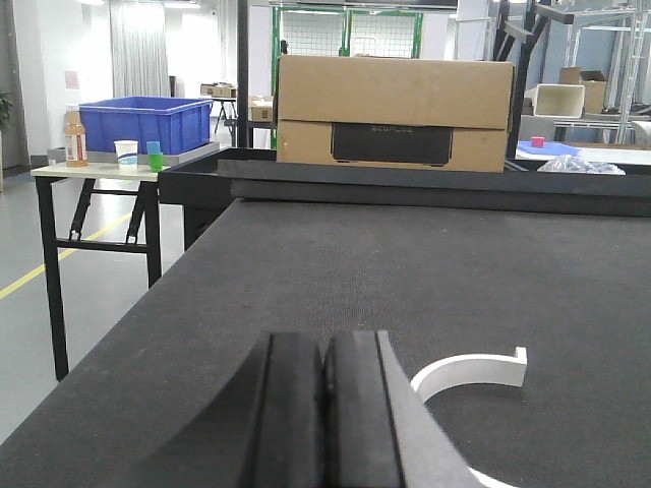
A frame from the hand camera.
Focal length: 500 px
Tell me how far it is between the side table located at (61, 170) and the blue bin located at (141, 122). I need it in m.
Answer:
Looks like 0.27 meters.
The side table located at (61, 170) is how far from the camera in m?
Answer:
The depth is 1.52 meters.
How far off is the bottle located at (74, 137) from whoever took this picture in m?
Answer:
Estimated at 1.51 meters.
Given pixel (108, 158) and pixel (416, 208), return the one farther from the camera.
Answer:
Pixel (108, 158) lies farther out.
